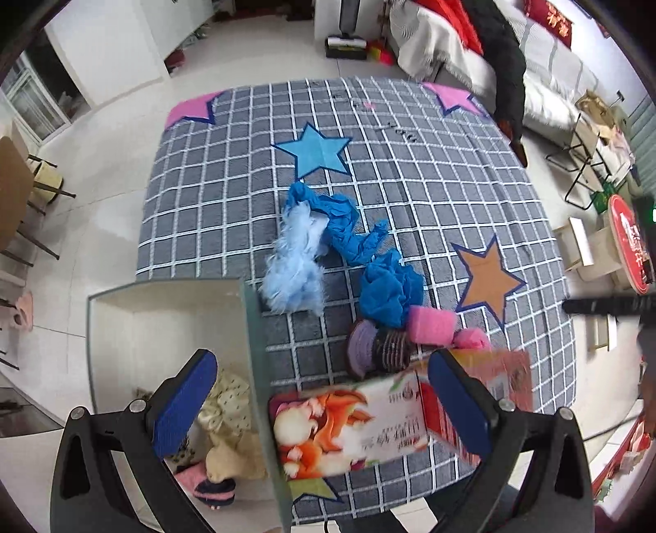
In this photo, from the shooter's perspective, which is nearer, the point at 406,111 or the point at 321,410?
the point at 321,410

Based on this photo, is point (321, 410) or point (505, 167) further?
point (505, 167)

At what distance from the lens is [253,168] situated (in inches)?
13.72

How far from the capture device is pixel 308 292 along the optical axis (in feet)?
0.910

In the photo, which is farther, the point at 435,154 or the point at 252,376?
the point at 435,154

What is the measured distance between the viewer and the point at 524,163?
1113mm

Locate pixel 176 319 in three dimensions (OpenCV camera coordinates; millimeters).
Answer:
(-190, 52, 286)

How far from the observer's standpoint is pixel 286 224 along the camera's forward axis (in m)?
0.296

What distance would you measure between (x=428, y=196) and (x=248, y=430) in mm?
408

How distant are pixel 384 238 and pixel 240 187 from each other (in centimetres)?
21.9

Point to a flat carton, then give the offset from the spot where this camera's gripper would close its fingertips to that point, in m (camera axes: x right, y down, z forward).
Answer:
(357, 427), offset (0.034, 0.107, 0.080)

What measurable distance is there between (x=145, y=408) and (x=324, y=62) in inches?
79.58

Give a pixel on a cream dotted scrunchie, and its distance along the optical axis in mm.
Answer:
(228, 404), 240 mm

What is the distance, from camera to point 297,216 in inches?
11.34

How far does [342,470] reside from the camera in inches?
7.85

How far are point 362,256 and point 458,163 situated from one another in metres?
0.296

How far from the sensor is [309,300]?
0.278m

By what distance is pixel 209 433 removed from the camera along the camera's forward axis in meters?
0.233

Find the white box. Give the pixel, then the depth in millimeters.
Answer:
[164,324], 283 millimeters

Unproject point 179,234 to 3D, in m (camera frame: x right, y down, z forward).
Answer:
(-0.204, -0.064, 0.317)
